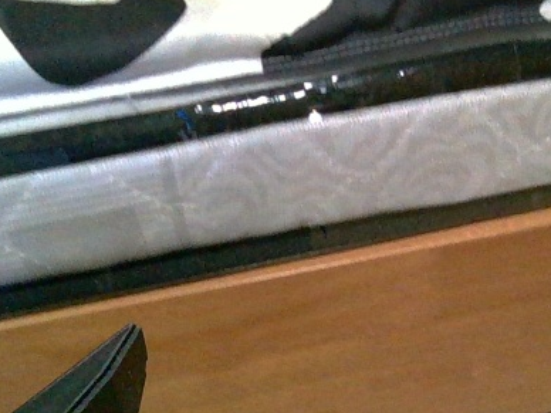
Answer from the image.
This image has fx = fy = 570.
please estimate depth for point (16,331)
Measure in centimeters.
26.1 cm.

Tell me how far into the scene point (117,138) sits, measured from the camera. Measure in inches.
8.9 in.

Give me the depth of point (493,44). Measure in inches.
8.8 in.

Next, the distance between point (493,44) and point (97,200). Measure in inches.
6.8 in.

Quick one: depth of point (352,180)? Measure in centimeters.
24.3 cm.

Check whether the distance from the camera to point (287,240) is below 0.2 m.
No.

